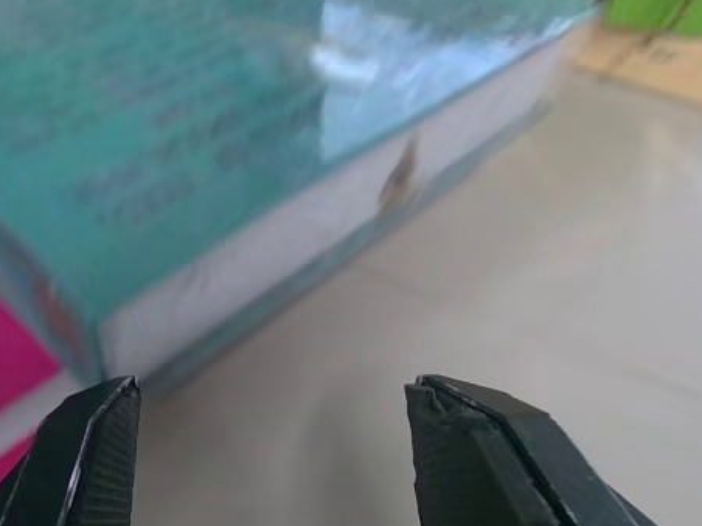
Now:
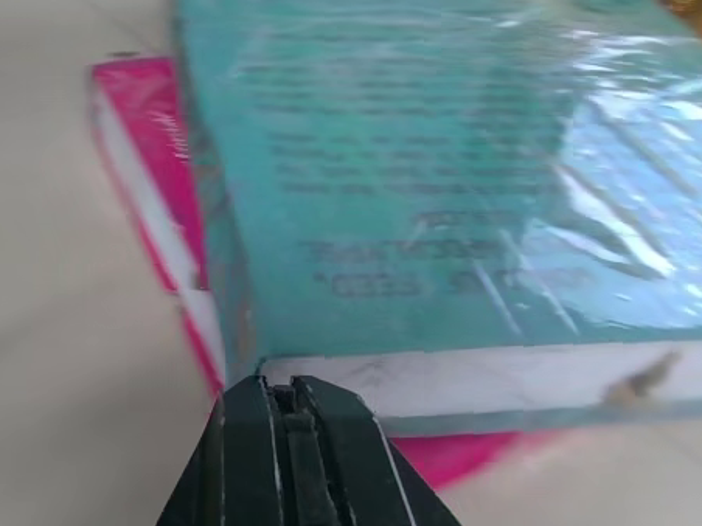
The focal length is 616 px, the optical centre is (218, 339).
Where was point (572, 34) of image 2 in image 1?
out of view
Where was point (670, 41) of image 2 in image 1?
out of view
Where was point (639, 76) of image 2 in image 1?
out of view
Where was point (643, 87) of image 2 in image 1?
out of view
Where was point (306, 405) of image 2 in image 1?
on the gripper
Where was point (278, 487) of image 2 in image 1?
on the gripper
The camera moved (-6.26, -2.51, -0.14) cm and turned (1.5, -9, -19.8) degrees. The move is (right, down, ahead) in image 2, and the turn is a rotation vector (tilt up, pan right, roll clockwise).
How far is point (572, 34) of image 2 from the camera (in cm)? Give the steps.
Same point in image 1: out of view, so can't triangulate
Depth: about 17.5 cm
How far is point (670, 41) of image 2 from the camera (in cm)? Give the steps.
Same point in image 1: out of view, so can't triangulate
Depth: about 18.0 cm
